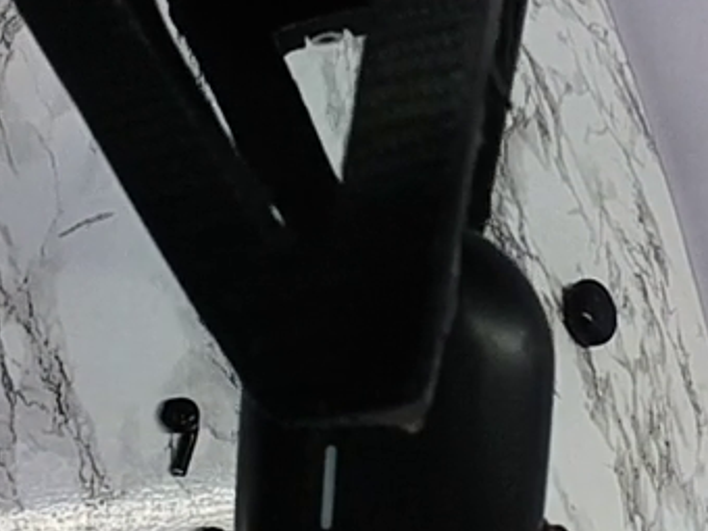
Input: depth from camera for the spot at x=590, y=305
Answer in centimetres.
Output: The spot at x=590, y=305 appears at a camera distance of 49.0 centimetres.
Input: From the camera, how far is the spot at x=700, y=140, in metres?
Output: The spot at x=700, y=140 appears at a camera distance of 0.689 metres.
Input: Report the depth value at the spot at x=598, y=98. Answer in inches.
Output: The spot at x=598, y=98 appears at a camera distance of 25.2 inches.
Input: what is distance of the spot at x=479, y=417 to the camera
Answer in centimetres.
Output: The spot at x=479, y=417 is at a depth of 8.1 centimetres.
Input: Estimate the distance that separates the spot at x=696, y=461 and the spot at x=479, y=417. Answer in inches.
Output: A string stretched from the spot at x=696, y=461 to the spot at x=479, y=417 would measure 23.0 inches.
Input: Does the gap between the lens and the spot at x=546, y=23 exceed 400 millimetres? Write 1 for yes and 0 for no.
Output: 1
